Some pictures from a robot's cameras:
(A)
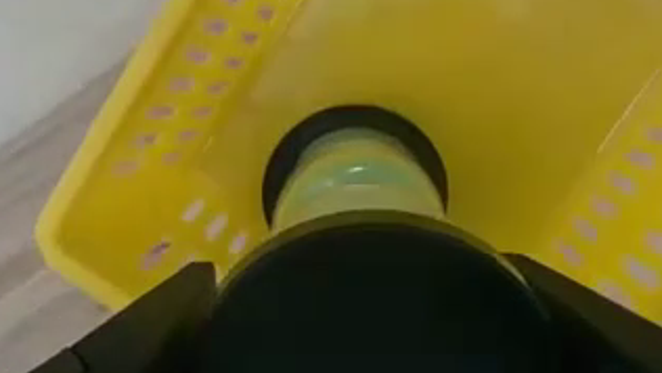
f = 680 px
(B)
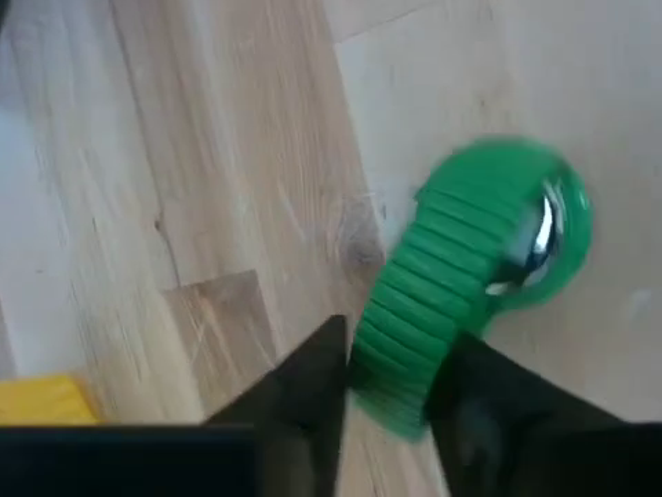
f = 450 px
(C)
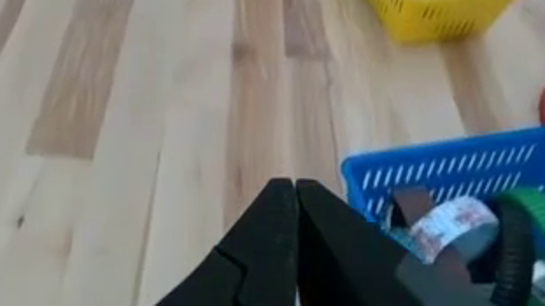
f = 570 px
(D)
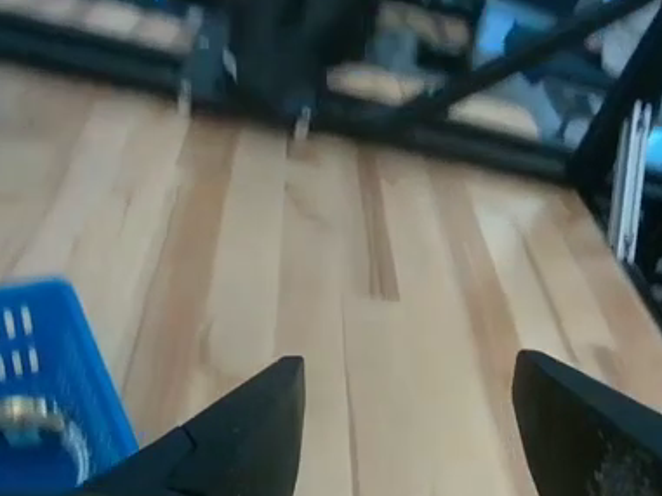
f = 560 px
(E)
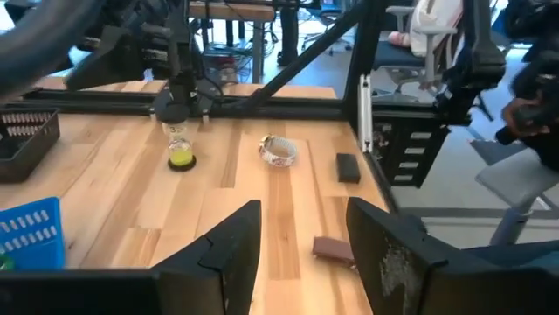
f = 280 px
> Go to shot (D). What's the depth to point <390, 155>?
Around 22 inches
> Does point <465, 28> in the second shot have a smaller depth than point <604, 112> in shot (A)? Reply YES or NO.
YES
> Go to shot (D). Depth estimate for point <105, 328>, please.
Around 13 inches
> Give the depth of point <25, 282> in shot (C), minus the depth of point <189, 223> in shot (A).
6 inches
